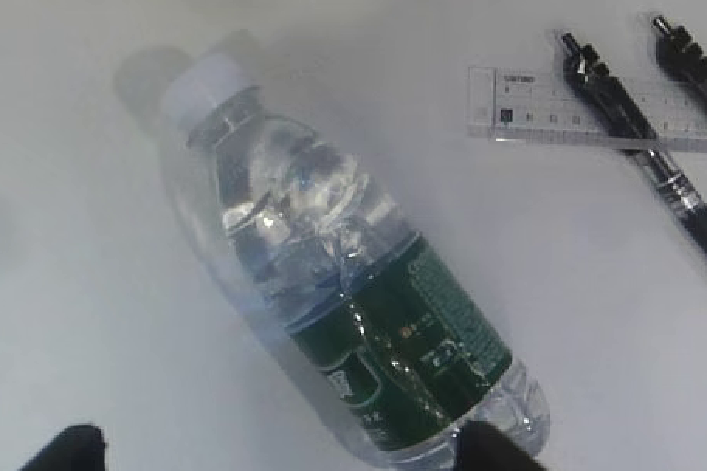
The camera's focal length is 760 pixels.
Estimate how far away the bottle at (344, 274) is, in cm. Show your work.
Real size ~ 5.5 cm
Edges: (281, 324), (408, 225)
Size in pixels = sqrt((408 - 281)**2 + (324 - 225)**2) = 161 px
Depth = focal length * real size / size in pixels = 760 * 5.5 / 161 = 26.0 cm
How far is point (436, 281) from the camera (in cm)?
25.6
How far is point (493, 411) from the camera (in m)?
0.25
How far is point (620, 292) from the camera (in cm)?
32.3
